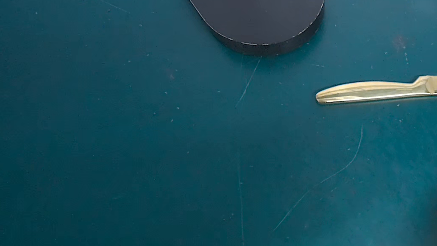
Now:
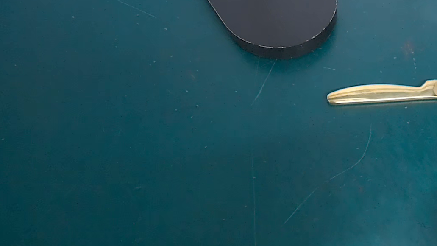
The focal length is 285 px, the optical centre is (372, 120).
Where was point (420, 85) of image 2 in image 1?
[412, 81]
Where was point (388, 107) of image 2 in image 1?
[379, 105]
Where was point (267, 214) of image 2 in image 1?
[255, 221]
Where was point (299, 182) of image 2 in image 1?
[288, 186]
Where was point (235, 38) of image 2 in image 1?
[216, 35]
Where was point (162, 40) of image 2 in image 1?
[137, 37]
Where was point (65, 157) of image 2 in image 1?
[35, 168]
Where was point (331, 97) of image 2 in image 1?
[320, 96]
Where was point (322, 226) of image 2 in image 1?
[313, 232]
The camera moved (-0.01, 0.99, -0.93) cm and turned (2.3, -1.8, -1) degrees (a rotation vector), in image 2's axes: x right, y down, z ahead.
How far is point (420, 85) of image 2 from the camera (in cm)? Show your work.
Match in image 1: (412, 81)
Lens distortion: small
Corrected for the turn = (412, 81) rotated by (-2.3, 1.8, 1) degrees = (422, 93)
Shift in y = 93 − 85 = 8 px, too small to triangulate
Depth by eye ≈ 29.1 cm
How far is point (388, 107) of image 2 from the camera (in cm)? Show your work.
Match in image 1: (379, 105)
Lens distortion: small
Corrected for the turn = (379, 105) rotated by (-2.3, 1.8, 1) degrees = (388, 117)
Shift in y = 117 − 107 = 10 px
Pixels from centre = 117 − 120 = -3 px
Depth = (focal length × move down − pixels from centre × move ahead) ÷ shift = (285 × 0.99 − (-3) × (-0.93)) ÷ 10 = (282.15 − 2.79) ÷ 10 = 279.36 ÷ 10 = 27.9 cm
